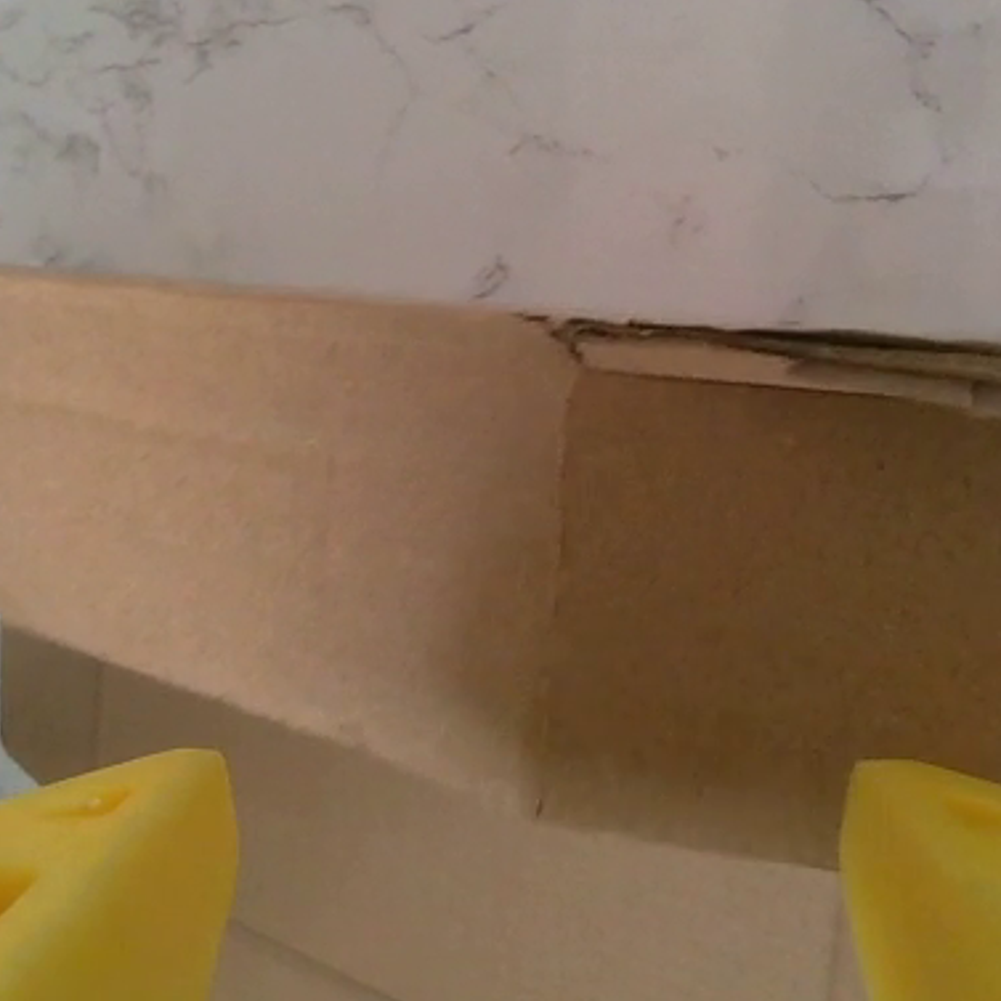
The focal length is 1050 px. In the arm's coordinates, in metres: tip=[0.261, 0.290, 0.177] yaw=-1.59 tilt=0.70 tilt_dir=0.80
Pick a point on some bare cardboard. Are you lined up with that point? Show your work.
Bare cardboard: pixel (596, 596)
Where the gripper would land if it went straight down: (604, 770)
Error right in the image ~ 0.000 m
Error up in the image ~ 0.018 m
Image right, in the arm's axes = (cos(yaw), sin(yaw)) = (cos(-1.59), sin(-1.59)) = (-0.019, -1.000)
Image up, in the arm's axes = (-sin(yaw), cos(yaw)) = (1.000, -0.019)
Move = error right * image right + error up * image up = 0.000 * (-0.019, -1.000) + 0.018 * (1.000, -0.019) = (0.018, 0.000) m
Goal = tip + move = (0.261, 0.290) + (0.018, 0.000) = (0.279, 0.290) m
Length of the move = sqrt(0.018**2 + 0.000**2) = 0.018 m
Lined up (within 0.02 m)? 0.018 < 0.02, so yes
